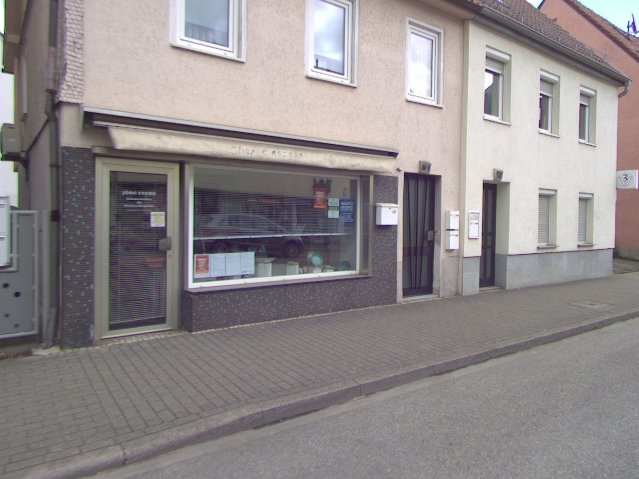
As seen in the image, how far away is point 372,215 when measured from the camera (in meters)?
7.43

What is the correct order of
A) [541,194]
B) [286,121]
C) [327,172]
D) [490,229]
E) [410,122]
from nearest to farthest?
[286,121] → [327,172] → [410,122] → [490,229] → [541,194]

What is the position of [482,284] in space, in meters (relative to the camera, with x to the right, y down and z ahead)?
(3.35, 0.89, 9.37)

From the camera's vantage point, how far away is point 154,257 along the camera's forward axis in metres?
5.82

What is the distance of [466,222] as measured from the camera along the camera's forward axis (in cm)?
861

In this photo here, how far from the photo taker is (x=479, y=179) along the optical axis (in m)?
8.78

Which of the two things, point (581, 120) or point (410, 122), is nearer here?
point (410, 122)

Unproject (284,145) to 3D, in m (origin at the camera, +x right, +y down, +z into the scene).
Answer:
(-0.45, -1.20, 6.12)

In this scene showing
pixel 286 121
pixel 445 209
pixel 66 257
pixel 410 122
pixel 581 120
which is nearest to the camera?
pixel 66 257

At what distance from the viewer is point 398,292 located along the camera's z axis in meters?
7.76

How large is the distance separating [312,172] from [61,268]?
3.52 m

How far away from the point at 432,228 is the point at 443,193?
0.66 meters

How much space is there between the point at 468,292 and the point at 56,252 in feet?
22.1

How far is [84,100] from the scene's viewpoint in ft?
16.4

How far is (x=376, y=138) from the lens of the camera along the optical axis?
7380mm

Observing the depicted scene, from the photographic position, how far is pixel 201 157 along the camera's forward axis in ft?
19.0

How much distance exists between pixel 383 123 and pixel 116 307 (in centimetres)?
541

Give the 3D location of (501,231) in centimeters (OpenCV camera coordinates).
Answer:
(386, -17, 960)

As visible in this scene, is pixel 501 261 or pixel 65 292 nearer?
pixel 65 292

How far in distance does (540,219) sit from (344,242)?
17.2 ft

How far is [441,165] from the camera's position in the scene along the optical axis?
830 centimetres

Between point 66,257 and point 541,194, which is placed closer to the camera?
point 66,257

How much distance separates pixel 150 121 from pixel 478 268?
6436mm
